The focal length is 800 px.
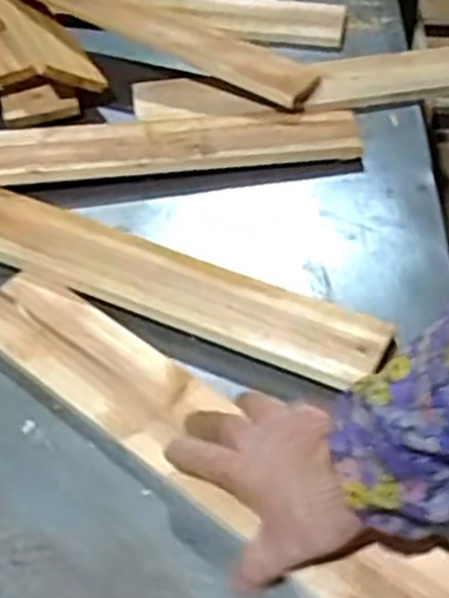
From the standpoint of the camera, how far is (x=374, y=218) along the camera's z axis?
2.616ft

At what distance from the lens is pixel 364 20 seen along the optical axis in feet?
3.23

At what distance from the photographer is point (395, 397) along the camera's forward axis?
51.7cm

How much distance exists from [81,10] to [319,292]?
452 millimetres

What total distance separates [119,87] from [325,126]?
24.1 centimetres

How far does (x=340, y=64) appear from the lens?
91.7 centimetres

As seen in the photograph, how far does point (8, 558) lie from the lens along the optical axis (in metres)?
0.63

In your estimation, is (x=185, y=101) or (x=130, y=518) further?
(x=185, y=101)

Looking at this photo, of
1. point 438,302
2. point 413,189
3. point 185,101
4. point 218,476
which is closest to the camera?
point 218,476

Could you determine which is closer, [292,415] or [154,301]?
[292,415]

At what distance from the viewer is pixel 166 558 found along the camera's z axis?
0.62 metres

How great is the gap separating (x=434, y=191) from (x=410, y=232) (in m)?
0.06

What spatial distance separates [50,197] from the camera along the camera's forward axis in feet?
2.70

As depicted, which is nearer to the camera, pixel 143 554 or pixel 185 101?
pixel 143 554

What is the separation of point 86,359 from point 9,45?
40.5 cm

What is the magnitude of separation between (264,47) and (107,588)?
0.61 meters

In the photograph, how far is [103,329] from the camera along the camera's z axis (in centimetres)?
73.0

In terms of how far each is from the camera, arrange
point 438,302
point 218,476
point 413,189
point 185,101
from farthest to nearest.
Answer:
point 185,101, point 413,189, point 438,302, point 218,476

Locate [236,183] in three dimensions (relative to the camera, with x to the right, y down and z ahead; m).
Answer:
(0.013, -0.122, 0.847)

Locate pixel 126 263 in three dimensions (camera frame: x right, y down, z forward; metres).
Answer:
(-0.088, -0.035, 0.763)

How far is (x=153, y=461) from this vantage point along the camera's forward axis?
2.121ft

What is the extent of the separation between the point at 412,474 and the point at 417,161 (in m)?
0.42

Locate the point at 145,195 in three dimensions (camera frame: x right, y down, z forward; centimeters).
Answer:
(-7.9, -10.8, 83.9)
